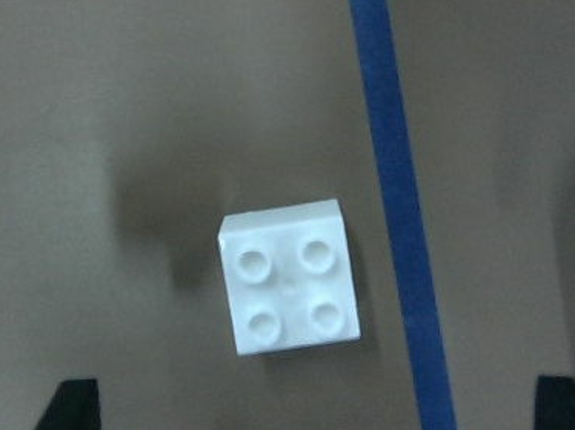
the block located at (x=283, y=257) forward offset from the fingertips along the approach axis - 2.2 centimetres
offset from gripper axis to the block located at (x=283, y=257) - left 0.8 centimetres, up 2.3 centimetres
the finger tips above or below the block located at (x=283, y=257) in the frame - below
